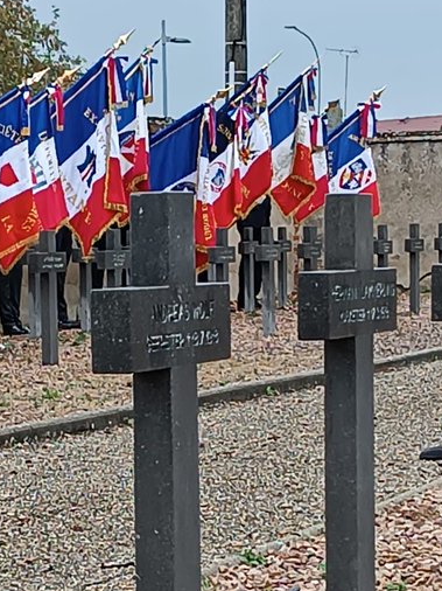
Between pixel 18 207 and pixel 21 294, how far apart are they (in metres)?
3.28

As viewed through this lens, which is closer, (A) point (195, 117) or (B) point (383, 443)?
(B) point (383, 443)

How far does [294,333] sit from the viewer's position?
68.8 ft

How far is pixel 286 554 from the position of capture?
813 cm

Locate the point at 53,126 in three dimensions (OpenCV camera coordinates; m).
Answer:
(-1.82, -1.82, 19.19)

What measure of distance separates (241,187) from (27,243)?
17.9 feet

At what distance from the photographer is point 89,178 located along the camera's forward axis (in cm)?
1944

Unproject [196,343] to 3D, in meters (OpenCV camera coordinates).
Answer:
(-0.08, 0.15, 5.49)

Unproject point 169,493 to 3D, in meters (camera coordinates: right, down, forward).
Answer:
(-0.15, 0.59, 5.28)

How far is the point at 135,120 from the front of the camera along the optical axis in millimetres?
20379

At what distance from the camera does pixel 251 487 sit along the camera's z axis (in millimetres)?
10148

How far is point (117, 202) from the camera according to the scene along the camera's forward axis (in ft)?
65.1

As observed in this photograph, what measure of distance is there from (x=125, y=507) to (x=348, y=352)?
346cm

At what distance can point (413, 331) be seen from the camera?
21.8 meters

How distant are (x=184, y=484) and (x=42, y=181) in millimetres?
13177

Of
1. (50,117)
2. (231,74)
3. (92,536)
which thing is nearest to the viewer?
(92,536)

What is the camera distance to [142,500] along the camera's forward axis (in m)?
5.31

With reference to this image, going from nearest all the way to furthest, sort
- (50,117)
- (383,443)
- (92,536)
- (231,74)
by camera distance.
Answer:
(92,536), (383,443), (50,117), (231,74)

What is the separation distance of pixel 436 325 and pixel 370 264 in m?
15.9

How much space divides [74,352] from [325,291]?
11793mm

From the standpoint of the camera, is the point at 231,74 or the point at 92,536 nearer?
the point at 92,536

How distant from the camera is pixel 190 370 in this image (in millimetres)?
5471

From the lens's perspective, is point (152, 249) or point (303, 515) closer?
point (152, 249)
